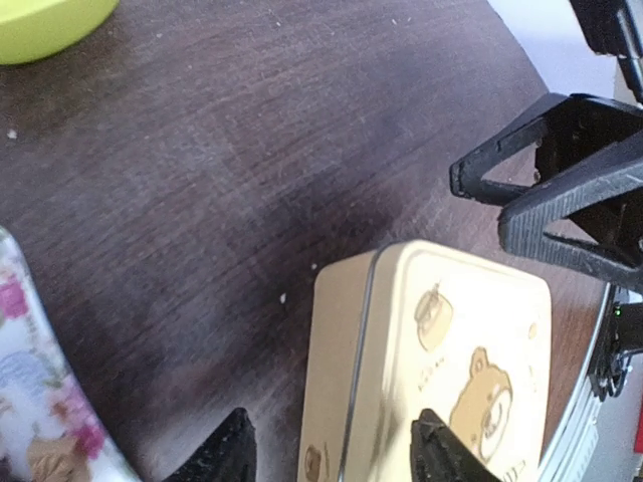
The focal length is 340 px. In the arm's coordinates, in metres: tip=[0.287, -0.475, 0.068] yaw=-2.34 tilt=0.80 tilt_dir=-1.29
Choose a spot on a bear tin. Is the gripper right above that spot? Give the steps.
Bear tin: at (443, 351)
Spot straight below the gripper: (277, 395)
Error right in the image ≈ 0.043 m
Error up in the image ≈ 0.022 m
Image right, in the arm's axes = (cos(yaw), sin(yaw)) = (cos(-2.34), sin(-2.34)) = (-0.696, -0.718)
Image up, in the arm's axes = (-sin(yaw), cos(yaw)) = (0.718, -0.696)
Move = error right · image right + error up · image up = 0.043 · (-0.696, -0.718) + 0.022 · (0.718, -0.696) = (-0.014, -0.046) m
Goal = tip + move = (0.287, -0.475) + (-0.014, -0.046) = (0.273, -0.521) m
Distance to move = √((-0.014)² + (-0.046)²) = 0.048 m
Lined up (within 0.02 m)? 0.048 ≥ 0.02, so no
